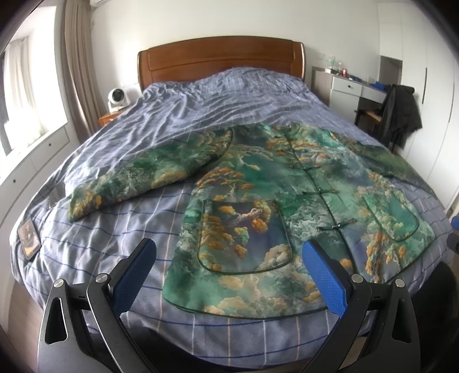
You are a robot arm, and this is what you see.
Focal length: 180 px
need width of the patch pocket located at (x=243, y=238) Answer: 14 centimetres.
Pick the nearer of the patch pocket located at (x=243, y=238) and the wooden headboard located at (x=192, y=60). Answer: The patch pocket.
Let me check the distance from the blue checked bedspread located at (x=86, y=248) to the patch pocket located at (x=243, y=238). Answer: 32 centimetres.
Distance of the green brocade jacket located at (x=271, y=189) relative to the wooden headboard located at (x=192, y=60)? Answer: 176 centimetres.
